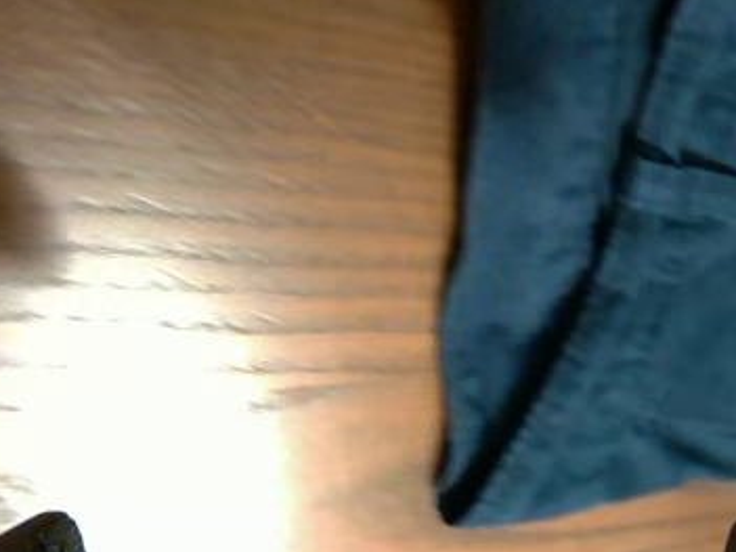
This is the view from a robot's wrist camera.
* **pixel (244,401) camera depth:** 15.4 centimetres.
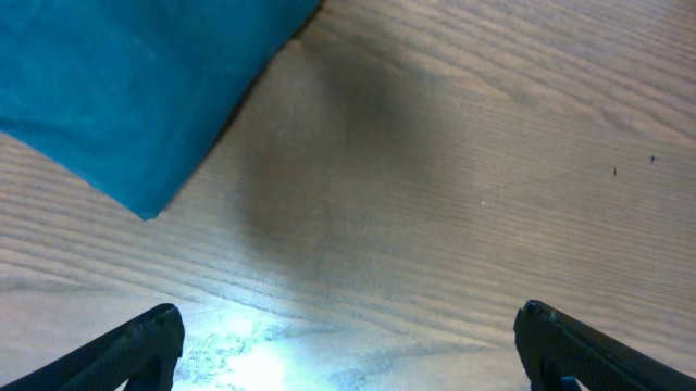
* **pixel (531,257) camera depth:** 25.4 centimetres.
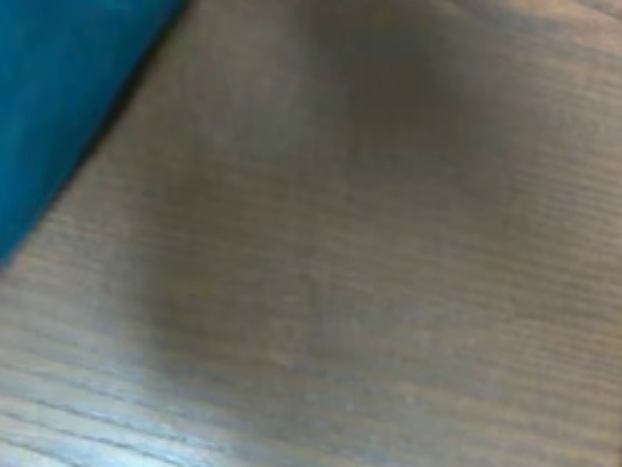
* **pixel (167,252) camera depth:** 23.3 centimetres.
